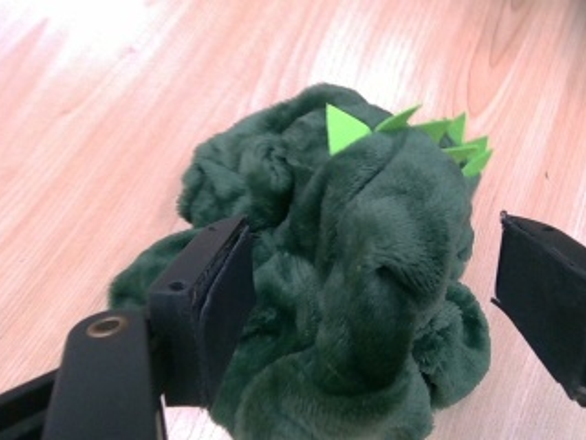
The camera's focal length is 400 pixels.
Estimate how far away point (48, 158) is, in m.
0.227
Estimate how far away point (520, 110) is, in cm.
23.9
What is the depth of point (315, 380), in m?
0.123
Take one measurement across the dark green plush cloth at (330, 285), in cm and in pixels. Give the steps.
Actual span ≈ 16.2 cm
Endpoints: (191, 166), (460, 397)
Span in the image = √((460 − 191)² + (397 − 166)²) = 355 px
